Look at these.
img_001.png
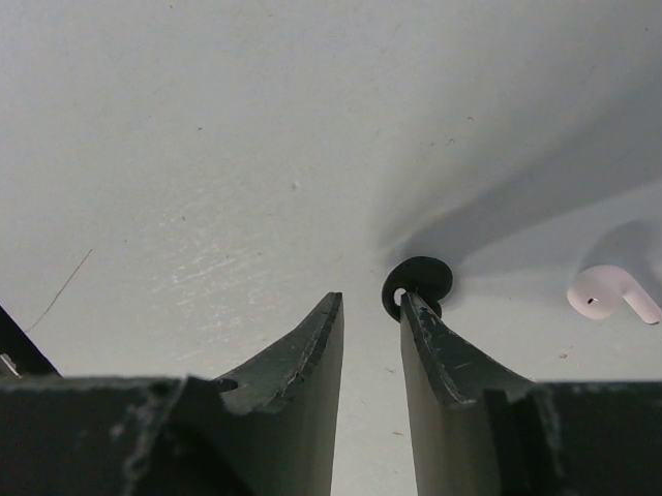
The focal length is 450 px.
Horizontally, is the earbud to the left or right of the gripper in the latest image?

right

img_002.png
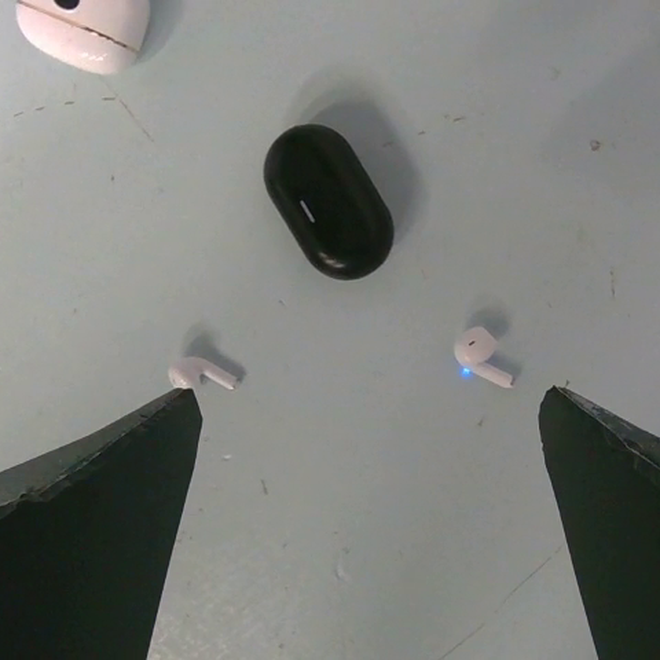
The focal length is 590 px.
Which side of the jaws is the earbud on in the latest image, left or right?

right

